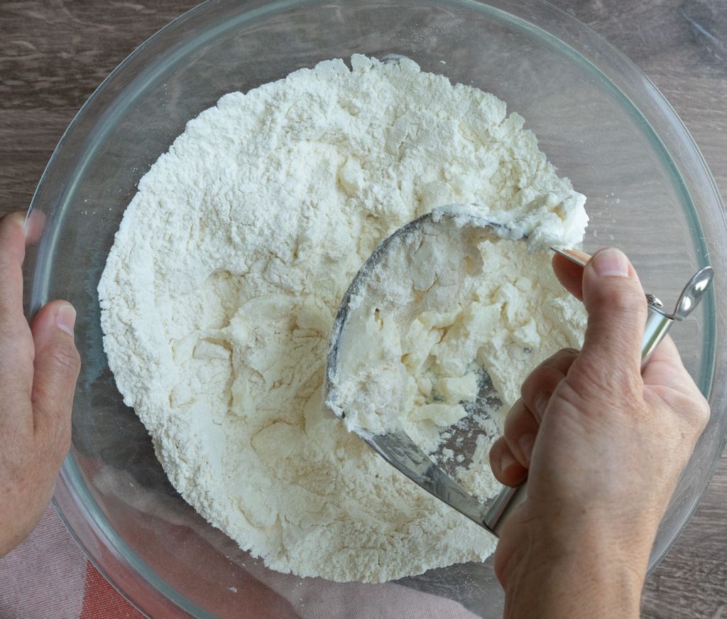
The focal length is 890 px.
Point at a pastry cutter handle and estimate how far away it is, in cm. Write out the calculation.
Location: (647, 347)
Endpoints: (486, 526), (704, 267)
Size in pixels = sqrt((704 - 486)^2 + (526 - 267)^2) = 339 px
True size: about 11.0 cm
Distance = focal length * true size / size in pixels = 890 * 11.0 / 339 = 28.9 cm
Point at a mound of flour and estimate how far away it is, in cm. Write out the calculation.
Location: (280, 291)
Endpoints: (244, 546), (357, 55)
Size in pixels = sqrt((357 - 244)^2 + (546 - 55)^2) = 504 px
True size: about 20.5 cm
Distance = focal length * true size / size in pixels = 890 * 20.5 / 504 = 36.2 cm
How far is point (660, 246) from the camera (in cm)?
36.4
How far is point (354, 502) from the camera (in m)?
0.365
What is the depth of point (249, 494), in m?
0.362
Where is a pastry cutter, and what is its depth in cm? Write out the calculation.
Location: (402, 443)
Endpoints: (368, 443), (711, 268)
Size in pixels = sqrt((711 - 368)^2 + (443 - 268)^2) = 385 px
True size: about 14.6 cm
Distance = focal length * true size / size in pixels = 890 * 14.6 / 385 = 33.8 cm
